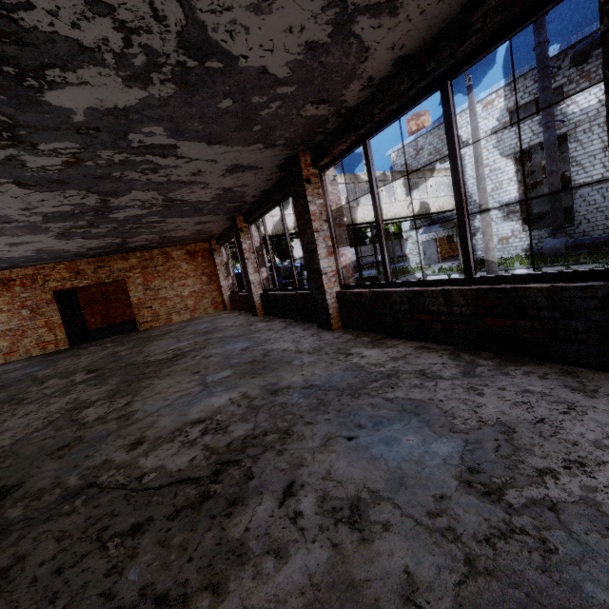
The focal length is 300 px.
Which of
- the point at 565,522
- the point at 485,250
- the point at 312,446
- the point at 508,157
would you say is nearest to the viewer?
the point at 565,522

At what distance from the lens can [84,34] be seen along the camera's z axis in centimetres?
219

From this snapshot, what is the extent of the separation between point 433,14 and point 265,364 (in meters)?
4.18

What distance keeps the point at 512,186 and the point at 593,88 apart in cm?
570

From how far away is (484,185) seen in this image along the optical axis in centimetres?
1337

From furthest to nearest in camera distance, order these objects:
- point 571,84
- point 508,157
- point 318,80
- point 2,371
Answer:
1. point 508,157
2. point 571,84
3. point 2,371
4. point 318,80

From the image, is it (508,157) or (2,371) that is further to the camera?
(508,157)

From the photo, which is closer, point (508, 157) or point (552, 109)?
point (552, 109)

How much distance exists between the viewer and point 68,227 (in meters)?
7.07

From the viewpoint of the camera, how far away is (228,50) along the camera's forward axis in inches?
103

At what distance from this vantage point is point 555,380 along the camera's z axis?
7.95 feet

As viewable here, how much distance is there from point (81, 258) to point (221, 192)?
8.20 meters

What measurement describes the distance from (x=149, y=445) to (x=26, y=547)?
3.16 feet

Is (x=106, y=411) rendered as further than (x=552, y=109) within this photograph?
No

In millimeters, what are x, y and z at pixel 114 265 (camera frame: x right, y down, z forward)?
(-7642, -1551, 12258)

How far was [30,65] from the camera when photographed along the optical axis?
2361mm

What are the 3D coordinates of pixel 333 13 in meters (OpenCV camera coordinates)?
(0.23, -2.34, 2.45)

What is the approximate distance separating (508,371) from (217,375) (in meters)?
3.49

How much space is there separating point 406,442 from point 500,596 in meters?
0.95

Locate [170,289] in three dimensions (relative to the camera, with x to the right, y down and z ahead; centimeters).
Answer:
(-579, -64, 1320)

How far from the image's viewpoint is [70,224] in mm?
6801

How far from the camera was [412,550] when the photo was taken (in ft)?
4.27

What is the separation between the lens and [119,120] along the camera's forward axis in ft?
10.8
